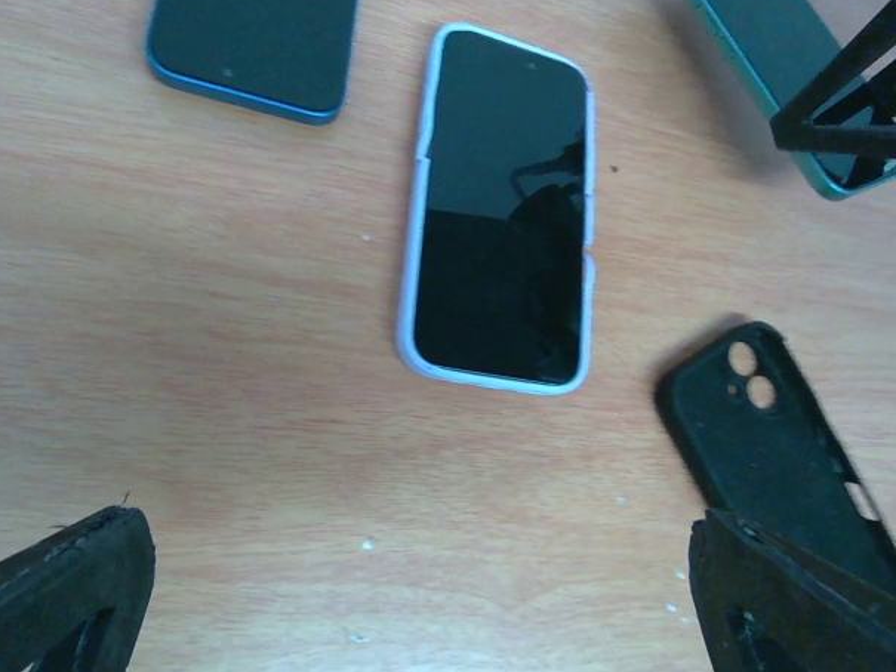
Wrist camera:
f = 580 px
fingertip plane to the dark phone case at pixel (772, 464): 13.8 cm
the dark phone case at pixel (772, 464) lateral offset from jaws: right by 15.6 cm
